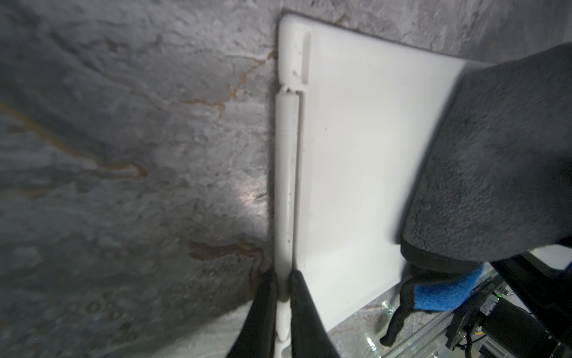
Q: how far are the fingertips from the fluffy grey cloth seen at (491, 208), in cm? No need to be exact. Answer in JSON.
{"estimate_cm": 12}
